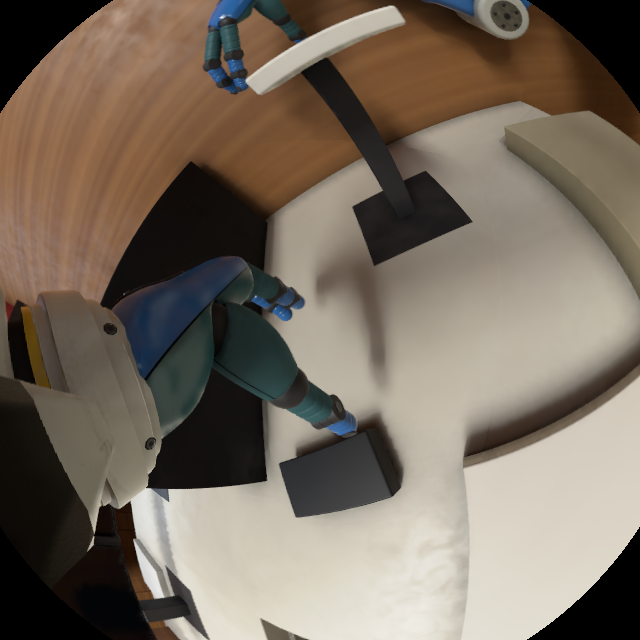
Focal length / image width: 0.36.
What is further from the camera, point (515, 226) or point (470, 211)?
point (470, 211)

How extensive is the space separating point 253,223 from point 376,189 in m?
0.235

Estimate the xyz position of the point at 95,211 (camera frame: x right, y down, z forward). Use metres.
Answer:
(-0.532, -0.257, 0.311)

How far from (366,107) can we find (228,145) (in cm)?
24.8

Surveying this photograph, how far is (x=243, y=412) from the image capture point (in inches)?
9.39

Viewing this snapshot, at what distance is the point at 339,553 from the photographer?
0.140 metres

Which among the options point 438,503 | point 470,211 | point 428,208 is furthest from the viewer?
point 428,208

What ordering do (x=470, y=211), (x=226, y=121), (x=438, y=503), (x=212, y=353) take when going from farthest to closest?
(x=226, y=121), (x=470, y=211), (x=438, y=503), (x=212, y=353)

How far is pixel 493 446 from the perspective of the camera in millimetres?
120

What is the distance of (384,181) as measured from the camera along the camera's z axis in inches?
8.05

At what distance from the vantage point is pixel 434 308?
0.192m

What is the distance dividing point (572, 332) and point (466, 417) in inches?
4.70

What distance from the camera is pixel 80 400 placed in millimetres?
18

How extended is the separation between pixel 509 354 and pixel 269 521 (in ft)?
0.996

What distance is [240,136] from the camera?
0.955 feet

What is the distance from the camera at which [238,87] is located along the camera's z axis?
14.3 centimetres

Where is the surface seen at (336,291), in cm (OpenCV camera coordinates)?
(1.9, -3.3, 26.7)

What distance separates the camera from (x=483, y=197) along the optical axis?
0.192 m

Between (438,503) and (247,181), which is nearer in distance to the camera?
(438,503)

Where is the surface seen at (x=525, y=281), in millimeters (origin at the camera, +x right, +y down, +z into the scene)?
(183, -34, 144)

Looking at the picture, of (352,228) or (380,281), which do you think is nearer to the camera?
(380,281)

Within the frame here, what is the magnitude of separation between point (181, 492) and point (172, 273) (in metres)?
0.417

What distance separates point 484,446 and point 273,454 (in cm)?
21.6
